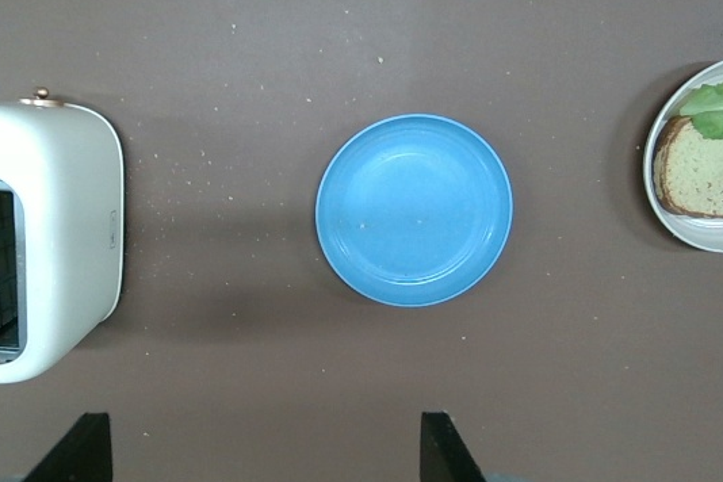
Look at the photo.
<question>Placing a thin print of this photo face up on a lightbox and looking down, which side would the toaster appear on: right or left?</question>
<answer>left</answer>
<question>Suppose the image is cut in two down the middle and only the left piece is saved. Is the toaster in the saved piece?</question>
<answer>yes</answer>
